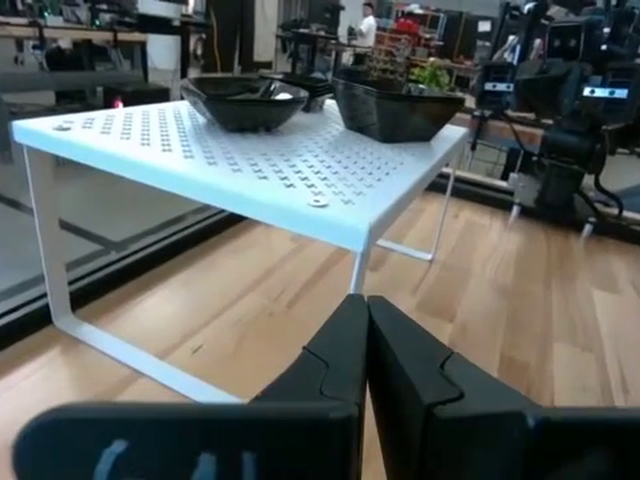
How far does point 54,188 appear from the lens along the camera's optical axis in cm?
28.7

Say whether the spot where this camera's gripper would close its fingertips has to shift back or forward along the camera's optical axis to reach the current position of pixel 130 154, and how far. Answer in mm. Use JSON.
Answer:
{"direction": "forward", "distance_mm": 123}

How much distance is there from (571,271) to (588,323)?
12.2cm

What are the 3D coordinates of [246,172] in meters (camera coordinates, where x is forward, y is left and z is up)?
(0.227, 0.038, 0.035)

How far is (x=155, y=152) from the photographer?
0.785 ft

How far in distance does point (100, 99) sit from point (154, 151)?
4.321m

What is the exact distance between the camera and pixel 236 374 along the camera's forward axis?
30.7cm

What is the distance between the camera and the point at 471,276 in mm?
481

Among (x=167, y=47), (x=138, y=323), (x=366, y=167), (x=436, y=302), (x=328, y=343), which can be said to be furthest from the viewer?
(x=167, y=47)

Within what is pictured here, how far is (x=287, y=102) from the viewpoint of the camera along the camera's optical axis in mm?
303

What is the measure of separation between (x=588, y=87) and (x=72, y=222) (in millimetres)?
2479

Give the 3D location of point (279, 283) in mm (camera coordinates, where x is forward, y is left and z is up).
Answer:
(422, 39, -42)

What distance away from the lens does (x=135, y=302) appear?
0.370 meters

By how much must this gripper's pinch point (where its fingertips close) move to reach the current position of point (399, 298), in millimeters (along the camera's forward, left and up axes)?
(316, -65, -37)

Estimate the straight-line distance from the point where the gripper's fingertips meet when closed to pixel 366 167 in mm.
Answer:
174

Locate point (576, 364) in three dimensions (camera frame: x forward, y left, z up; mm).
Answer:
(361, -221, -107)

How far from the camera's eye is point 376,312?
0.299 ft

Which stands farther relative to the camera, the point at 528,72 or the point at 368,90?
the point at 528,72

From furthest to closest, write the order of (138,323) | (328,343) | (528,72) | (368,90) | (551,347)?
(528,72) > (551,347) > (138,323) > (368,90) > (328,343)

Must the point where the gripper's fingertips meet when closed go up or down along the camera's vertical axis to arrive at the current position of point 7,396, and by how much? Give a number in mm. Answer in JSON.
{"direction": "down", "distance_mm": 76}

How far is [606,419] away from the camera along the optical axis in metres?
0.034

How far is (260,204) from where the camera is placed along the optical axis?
20.2cm

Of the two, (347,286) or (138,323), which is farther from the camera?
(347,286)

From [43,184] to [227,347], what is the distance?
16.7 cm

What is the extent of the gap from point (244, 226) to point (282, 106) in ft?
0.822

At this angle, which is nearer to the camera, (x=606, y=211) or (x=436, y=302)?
(x=436, y=302)

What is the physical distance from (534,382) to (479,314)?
0.296 feet
